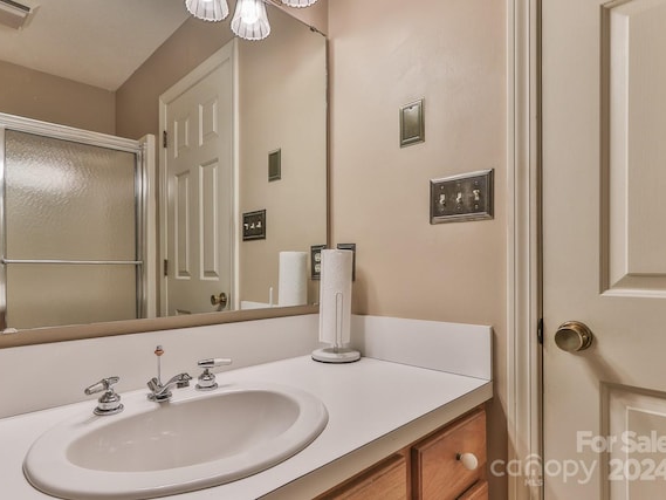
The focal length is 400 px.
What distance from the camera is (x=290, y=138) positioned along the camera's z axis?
1.33 m

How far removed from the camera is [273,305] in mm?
1253

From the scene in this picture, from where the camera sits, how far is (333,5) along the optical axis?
4.61ft

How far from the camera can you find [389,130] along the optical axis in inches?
47.8

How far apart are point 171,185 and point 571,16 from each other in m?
1.00

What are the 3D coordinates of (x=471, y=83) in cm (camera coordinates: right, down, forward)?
(35, -42, 104)

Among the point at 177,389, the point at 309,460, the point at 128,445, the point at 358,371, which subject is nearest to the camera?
the point at 309,460

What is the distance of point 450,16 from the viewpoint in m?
1.08

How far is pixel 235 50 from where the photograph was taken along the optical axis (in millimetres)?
1185

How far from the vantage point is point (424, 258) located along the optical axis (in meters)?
1.13

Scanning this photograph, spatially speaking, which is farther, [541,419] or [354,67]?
[354,67]

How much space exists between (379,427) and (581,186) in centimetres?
65

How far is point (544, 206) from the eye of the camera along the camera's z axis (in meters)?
0.93

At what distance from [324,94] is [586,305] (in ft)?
3.31

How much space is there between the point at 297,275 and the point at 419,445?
674 millimetres

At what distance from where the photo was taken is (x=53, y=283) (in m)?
0.84

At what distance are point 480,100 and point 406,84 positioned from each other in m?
0.24

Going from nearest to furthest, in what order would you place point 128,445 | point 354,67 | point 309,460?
point 309,460, point 128,445, point 354,67

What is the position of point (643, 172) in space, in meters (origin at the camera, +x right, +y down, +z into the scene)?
(0.61, -0.15, 0.81)

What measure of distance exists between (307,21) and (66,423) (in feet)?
4.34

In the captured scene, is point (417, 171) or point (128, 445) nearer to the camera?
point (128, 445)

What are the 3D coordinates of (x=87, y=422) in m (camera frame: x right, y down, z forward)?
(-0.44, 0.31, 0.72)

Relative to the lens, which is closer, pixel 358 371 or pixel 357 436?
pixel 357 436
